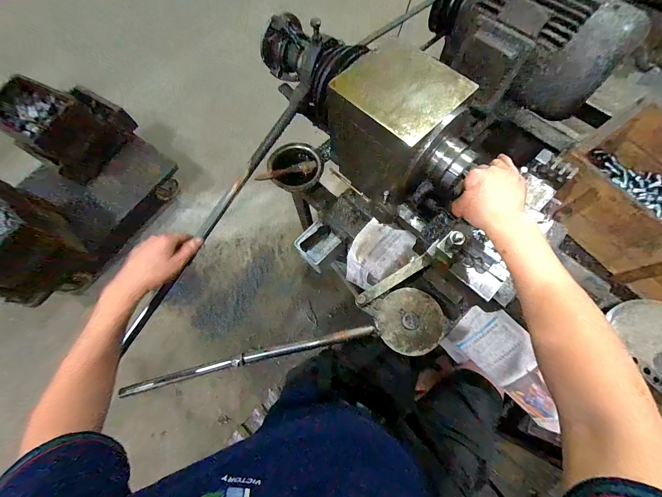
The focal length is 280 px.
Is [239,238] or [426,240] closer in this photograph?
[426,240]

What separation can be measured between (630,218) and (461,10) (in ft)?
1.79

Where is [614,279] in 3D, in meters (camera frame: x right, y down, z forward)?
(0.601, 0.066, 0.597)

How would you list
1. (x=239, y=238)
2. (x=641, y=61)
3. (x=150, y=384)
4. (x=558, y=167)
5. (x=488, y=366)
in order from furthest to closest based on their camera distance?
(x=239, y=238)
(x=641, y=61)
(x=488, y=366)
(x=558, y=167)
(x=150, y=384)

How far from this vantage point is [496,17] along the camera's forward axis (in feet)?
1.78

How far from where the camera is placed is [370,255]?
658 millimetres

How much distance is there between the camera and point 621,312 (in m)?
0.45

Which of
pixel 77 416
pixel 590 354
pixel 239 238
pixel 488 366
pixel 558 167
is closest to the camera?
pixel 590 354

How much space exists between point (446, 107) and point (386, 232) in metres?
0.28

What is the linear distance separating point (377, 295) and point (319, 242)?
1.002ft

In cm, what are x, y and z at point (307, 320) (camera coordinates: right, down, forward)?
(-11.2, 34.8, 135.2)

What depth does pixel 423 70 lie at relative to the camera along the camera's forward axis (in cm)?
44.0

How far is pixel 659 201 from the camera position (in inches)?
22.99

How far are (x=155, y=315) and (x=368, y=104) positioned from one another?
1405 mm

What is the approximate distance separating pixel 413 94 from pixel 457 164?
0.13 meters

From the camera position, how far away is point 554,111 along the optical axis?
557 millimetres

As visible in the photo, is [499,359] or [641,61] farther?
[641,61]

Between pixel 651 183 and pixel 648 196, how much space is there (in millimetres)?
37

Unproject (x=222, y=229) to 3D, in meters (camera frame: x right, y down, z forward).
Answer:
(-0.559, -0.096, 1.445)

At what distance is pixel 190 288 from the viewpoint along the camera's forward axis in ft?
4.61

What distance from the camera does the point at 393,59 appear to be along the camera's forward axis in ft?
1.49

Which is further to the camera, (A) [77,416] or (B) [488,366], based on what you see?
(B) [488,366]

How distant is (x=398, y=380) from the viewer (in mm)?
619
